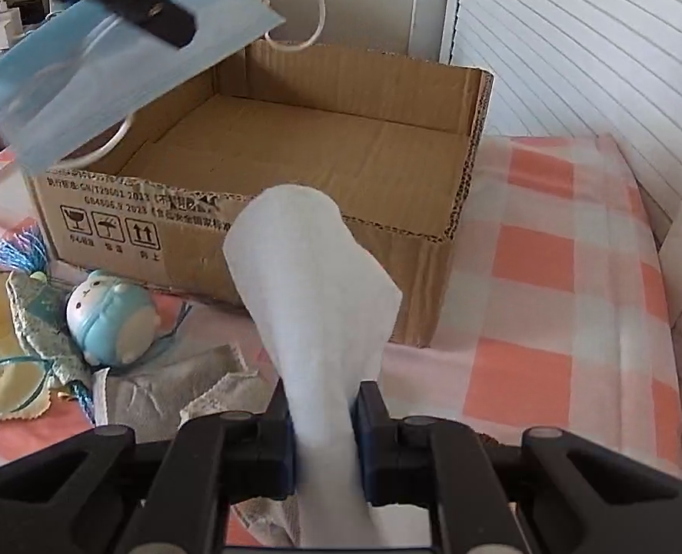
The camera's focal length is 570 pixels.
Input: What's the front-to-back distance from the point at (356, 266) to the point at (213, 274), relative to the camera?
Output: 0.171 meters
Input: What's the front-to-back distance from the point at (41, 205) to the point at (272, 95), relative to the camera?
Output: 0.185 meters
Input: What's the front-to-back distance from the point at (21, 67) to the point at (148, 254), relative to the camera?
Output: 0.117 meters
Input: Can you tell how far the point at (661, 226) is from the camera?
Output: 0.450 meters
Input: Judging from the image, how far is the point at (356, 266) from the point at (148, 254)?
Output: 0.211 meters
